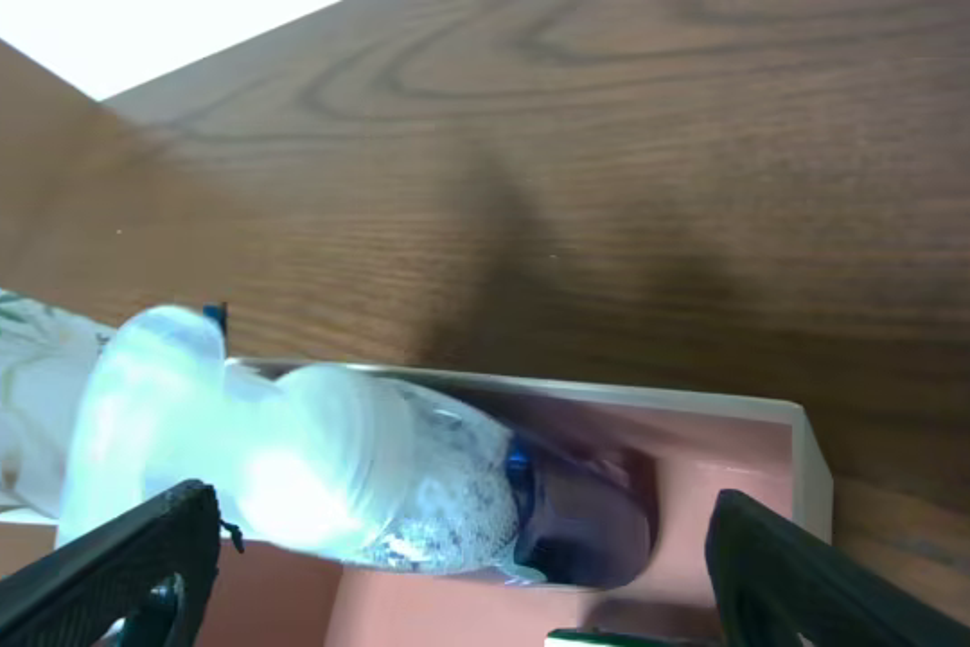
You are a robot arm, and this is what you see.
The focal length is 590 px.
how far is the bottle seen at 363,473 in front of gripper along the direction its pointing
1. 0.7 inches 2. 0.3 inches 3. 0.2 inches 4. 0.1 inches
1. 0.7 inches
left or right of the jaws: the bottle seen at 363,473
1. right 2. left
2. left
